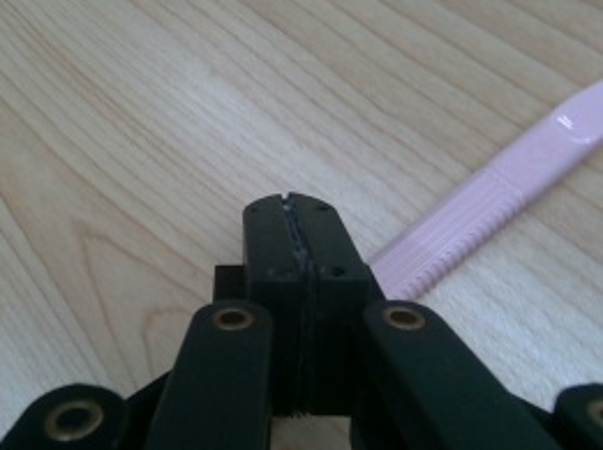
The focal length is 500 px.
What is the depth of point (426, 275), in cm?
11.1
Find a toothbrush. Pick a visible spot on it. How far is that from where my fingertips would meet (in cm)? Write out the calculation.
Where the fingertips would meet: at (281, 236), depth ≈ 11.2 cm
Toothbrush: at (548, 155), depth ≈ 11.6 cm
Ahead = object depth - fingertip depth = 11.6 - 11.2 = 0.4 cm
Right of the fingertips ≈ 6.2 cm
Down from the fingertips ≈ -1.8 cm
Total distance = √(ahead² + right² + down²) = √(0.4² + 6.2² + (-1.8)²) = 6.5 cm
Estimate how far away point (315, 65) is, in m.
0.14
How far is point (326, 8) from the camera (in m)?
0.14
